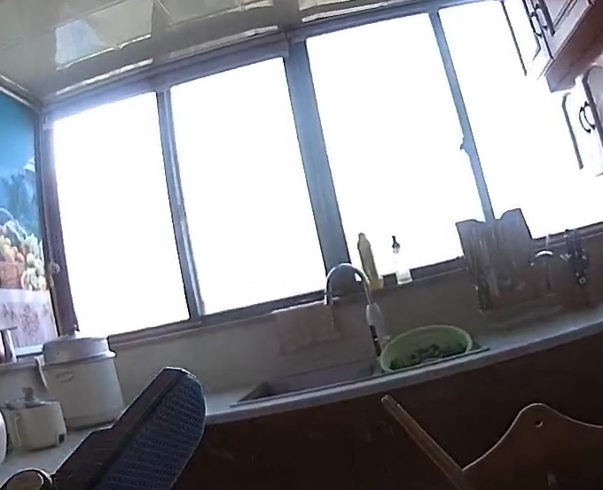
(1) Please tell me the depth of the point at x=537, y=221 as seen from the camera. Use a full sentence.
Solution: Along the camera's viewing axis, the point at x=537, y=221 is 2.16 metres out.
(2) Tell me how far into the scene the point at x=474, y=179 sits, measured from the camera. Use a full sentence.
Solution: The distance from the camera to the point at x=474, y=179 is 2.22 metres.
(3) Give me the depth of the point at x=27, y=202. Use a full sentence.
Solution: The point at x=27, y=202 appears at a camera distance of 2.35 metres.
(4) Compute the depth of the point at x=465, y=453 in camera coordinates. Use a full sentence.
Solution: The depth of the point at x=465, y=453 is 1.43 metres.
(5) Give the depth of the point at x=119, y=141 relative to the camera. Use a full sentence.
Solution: The point at x=119, y=141 appears at a camera distance of 2.54 metres.
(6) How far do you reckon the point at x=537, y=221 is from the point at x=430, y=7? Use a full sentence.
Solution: The Euclidean distance from the point at x=537, y=221 to the point at x=430, y=7 measures 1.10 metres.
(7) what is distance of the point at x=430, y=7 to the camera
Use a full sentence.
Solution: Relative to the camera, the point at x=430, y=7 sits at a depth of 2.31 metres.
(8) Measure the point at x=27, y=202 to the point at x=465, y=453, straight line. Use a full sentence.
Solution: The Euclidean distance from the point at x=27, y=202 to the point at x=465, y=453 measures 2.12 metres.
